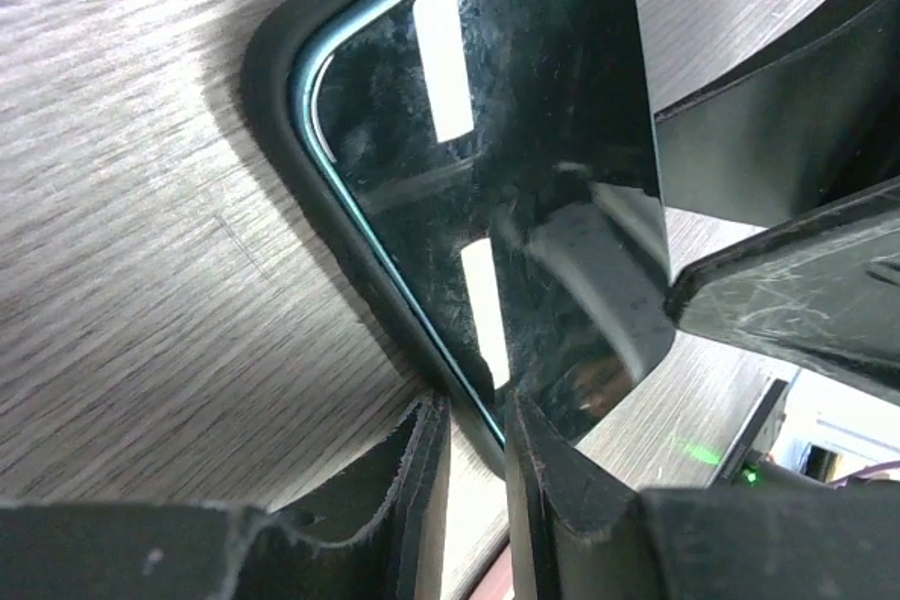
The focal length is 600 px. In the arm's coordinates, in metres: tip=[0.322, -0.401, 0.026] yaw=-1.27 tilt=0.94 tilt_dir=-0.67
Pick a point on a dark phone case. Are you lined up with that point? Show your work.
Dark phone case: at (289, 28)
Spot straight below the gripper: (473, 399)
Error right in the image: about -0.040 m
Error up in the image: about 0.081 m
Image right, in the arm's axes = (cos(yaw), sin(yaw)) = (cos(-1.27), sin(-1.27)) = (0.296, -0.955)
Image up, in the arm's axes = (-sin(yaw), cos(yaw)) = (0.955, 0.296)
Move = error right * image right + error up * image up = -0.040 * (0.296, -0.955) + 0.081 * (0.955, 0.296) = (0.066, 0.062) m
Goal = tip + move = (0.322, -0.401) + (0.066, 0.062) = (0.388, -0.339) m
Length of the move = sqrt(0.066^2 + 0.062^2) = 0.091 m
Lined up (within 0.02 m)? 0.091 >= 0.02, so no
